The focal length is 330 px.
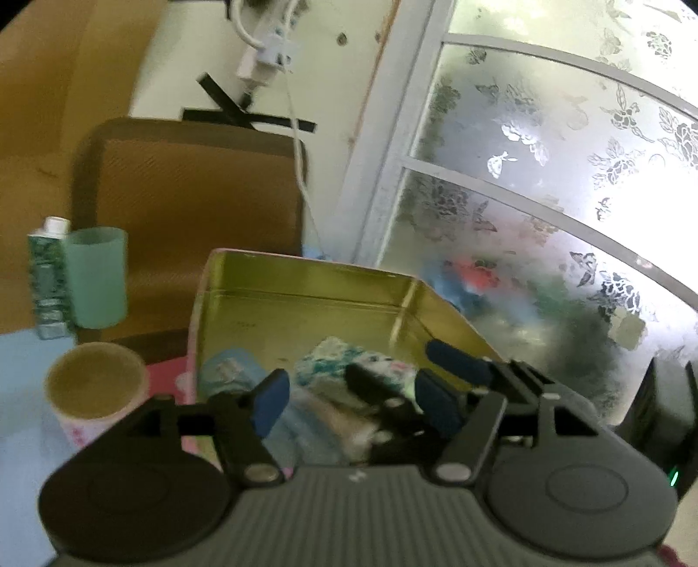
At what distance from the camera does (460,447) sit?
0.216ft

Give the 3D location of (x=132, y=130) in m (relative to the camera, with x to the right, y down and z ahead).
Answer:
(-0.272, -0.199, 0.280)

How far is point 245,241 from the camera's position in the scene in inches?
18.47

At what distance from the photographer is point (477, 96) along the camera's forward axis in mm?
454

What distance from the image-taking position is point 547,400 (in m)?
0.086

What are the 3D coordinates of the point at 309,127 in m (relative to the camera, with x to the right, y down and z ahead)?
(-0.083, -0.284, 0.489)

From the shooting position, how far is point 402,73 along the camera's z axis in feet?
1.683

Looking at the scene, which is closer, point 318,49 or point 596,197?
point 596,197

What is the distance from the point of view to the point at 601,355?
38.8 centimetres

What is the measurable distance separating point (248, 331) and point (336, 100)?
1.387 ft

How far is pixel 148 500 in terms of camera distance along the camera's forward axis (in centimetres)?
4.1

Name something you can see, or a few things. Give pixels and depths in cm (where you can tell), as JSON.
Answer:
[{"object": "green carton", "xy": [48, 279]}, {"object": "frosted window", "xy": [545, 196]}, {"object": "green-and-white tissue pack", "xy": [325, 359]}, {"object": "mint cup", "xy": [98, 279], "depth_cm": 27.3}, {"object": "round paper tub", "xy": [96, 388], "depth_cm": 16.1}, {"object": "blue packet", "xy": [231, 375], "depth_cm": 23.6}]

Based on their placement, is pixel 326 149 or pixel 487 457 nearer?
pixel 487 457

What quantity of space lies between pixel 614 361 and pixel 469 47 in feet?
1.932

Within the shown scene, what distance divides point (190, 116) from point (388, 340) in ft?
1.332

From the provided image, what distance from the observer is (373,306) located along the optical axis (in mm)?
492

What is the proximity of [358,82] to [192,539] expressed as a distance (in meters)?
0.642

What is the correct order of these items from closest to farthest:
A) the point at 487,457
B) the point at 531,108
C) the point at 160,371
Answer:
the point at 487,457
the point at 160,371
the point at 531,108
